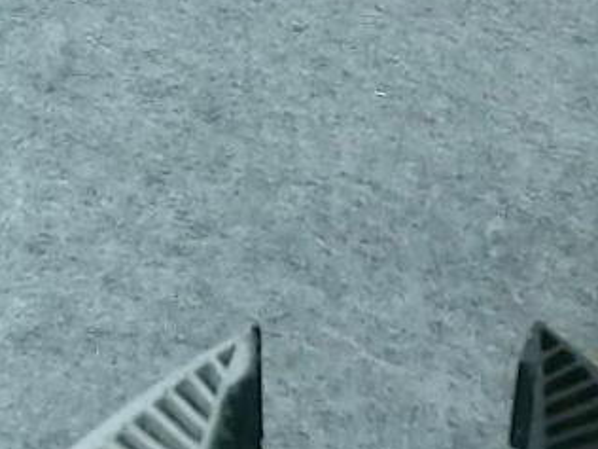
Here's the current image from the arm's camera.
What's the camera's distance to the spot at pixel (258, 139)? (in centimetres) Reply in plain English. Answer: The spot at pixel (258, 139) is at a depth of 30.6 centimetres.
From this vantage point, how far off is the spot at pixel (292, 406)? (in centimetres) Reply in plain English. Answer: The depth of the spot at pixel (292, 406) is 24.1 centimetres.
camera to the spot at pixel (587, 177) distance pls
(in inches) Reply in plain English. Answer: The camera is separated from the spot at pixel (587, 177) by 12.6 inches.
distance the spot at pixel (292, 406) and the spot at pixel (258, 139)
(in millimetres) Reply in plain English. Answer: Measured in 3D, the distance from the spot at pixel (292, 406) to the spot at pixel (258, 139) is 105 millimetres.
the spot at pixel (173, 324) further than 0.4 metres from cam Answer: No
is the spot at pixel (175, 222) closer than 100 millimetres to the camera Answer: No
